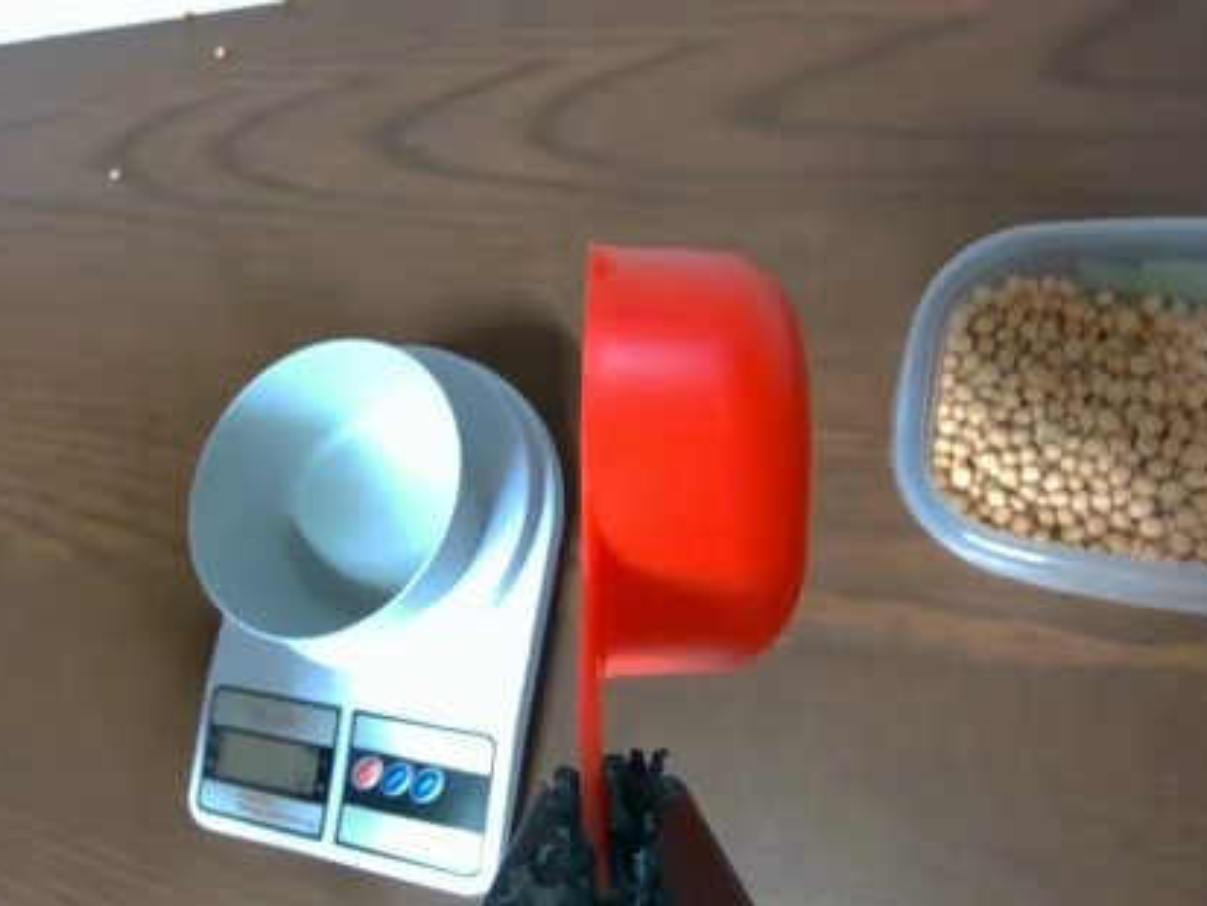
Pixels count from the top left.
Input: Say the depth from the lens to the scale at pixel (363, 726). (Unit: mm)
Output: about 395 mm
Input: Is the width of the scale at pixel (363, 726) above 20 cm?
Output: no
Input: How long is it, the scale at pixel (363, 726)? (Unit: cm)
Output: about 21.1 cm
